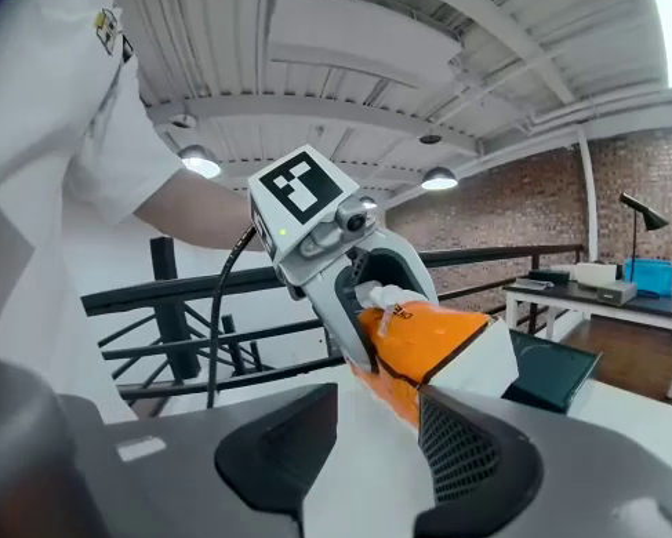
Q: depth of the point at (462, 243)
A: approx. 3.58 m
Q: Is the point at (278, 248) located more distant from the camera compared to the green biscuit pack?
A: can't see any green biscuit pack
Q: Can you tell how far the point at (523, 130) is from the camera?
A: approx. 1.94 m
